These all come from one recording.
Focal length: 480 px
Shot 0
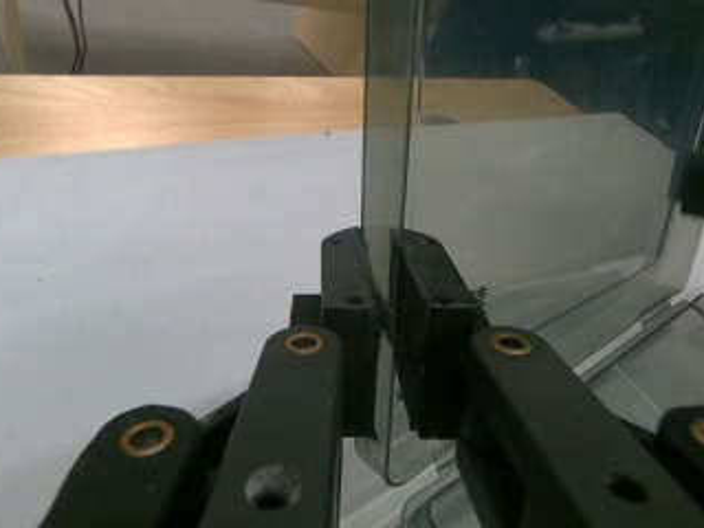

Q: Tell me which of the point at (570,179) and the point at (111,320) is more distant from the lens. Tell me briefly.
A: Farther: the point at (570,179)
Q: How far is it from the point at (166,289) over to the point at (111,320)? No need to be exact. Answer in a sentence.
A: It comes to 2 centimeters.
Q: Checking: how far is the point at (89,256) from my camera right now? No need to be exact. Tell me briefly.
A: 17 centimeters or so.
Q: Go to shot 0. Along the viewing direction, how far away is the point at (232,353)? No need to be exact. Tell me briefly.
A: About 17 centimeters.
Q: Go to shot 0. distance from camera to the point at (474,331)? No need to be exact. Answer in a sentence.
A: It's about 8 centimeters away.
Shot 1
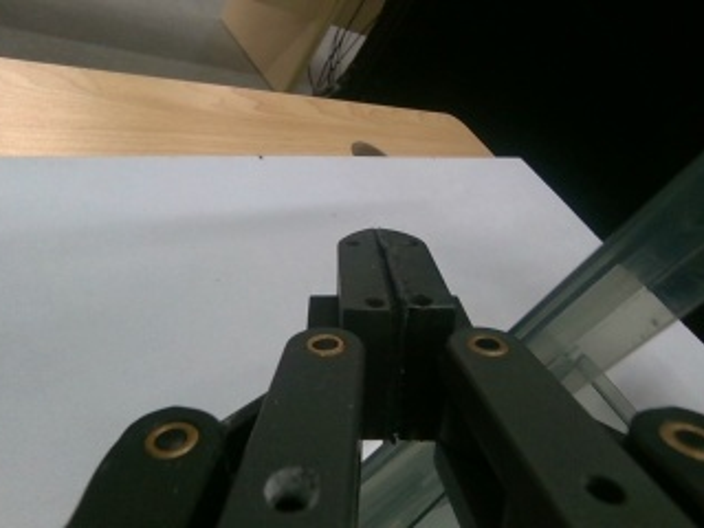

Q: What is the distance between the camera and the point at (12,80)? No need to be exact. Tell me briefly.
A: Roughly 25 centimeters.
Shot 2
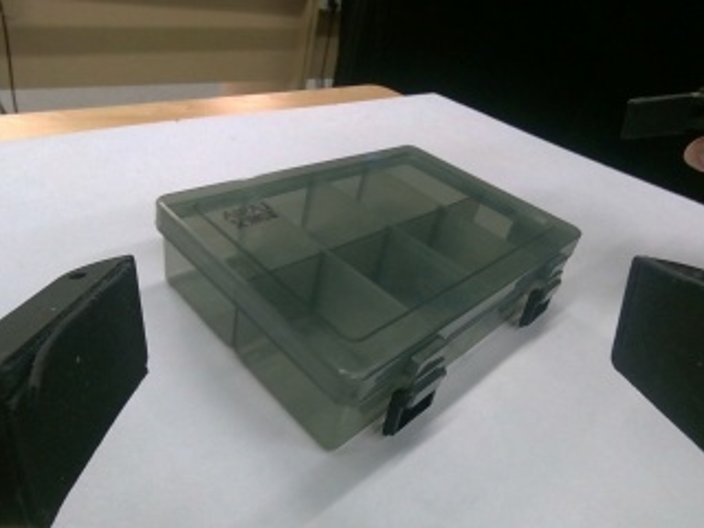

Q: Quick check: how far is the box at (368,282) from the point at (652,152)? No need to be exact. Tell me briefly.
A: Looks like 95 centimeters.
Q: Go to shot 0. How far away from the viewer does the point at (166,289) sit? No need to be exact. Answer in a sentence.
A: The camera is 17 centimeters from the point at (166,289).
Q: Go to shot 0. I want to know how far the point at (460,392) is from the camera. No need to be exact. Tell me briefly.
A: Maybe 8 centimeters.
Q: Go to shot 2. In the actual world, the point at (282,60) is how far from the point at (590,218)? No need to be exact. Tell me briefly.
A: Roughly 163 centimeters.
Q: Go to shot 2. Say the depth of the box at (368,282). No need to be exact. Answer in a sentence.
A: Its depth is about 20 centimeters.
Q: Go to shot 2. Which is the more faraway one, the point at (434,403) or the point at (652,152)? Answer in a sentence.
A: The point at (652,152) lies farther out.
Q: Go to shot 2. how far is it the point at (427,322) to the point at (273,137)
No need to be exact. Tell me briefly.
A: Approximately 29 centimeters.
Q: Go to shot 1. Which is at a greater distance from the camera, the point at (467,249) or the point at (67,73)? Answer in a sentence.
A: The farther one is the point at (467,249).
